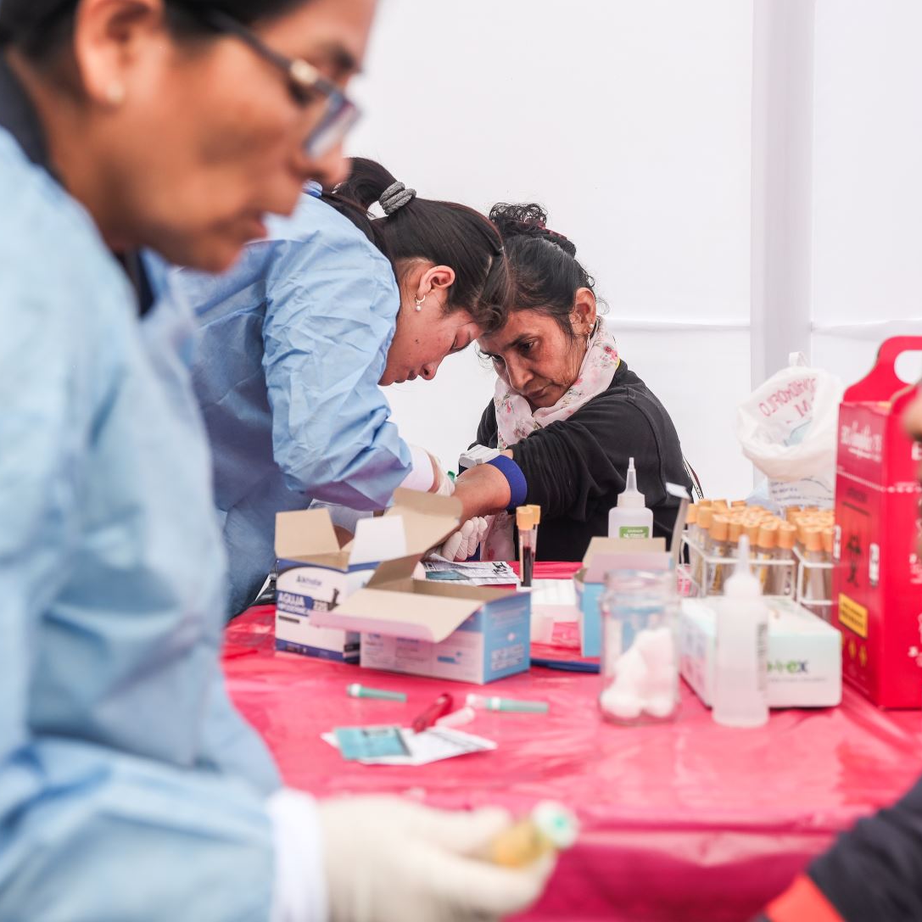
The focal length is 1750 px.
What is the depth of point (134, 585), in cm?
95.0
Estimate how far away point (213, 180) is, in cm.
101.1
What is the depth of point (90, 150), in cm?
100.1
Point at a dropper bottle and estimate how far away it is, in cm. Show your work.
Location: (740, 649)
Endpoints: (739, 727), (745, 539)
Apparent size = √((745 − 739)² + (727 − 539)²) = 188 px
Real size ≈ 15.1 cm
Depth = focal length × real size ÷ apparent size = 1750 × 15.1 ÷ 188 = 140.6 cm
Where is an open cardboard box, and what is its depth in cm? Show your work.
Location: (432, 608)
Endpoints: (353, 562), (529, 666)
Apparent size = √((529 − 353)² + (666 − 562)²) = 204 px
Real size ≈ 18.2 cm
Depth = focal length × real size ÷ apparent size = 1750 × 18.2 ÷ 204 = 156.1 cm
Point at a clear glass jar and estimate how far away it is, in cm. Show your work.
Location: (639, 648)
Endpoints: (638, 723), (641, 572)
Apparent size = √((641 − 638)² + (723 − 572)²) = 151 px
Real size ≈ 12.2 cm
Depth = focal length × real size ÷ apparent size = 1750 × 12.2 ÷ 151 = 141.4 cm
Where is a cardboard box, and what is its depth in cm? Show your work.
Location: (895, 559)
Endpoints: (855, 385), (919, 702)
Apparent size = √((919 − 855)² + (702 − 385)²) = 323 px
Real size ≈ 27.1 cm
Depth = focal length × real size ÷ apparent size = 1750 × 27.1 ÷ 323 = 146.8 cm
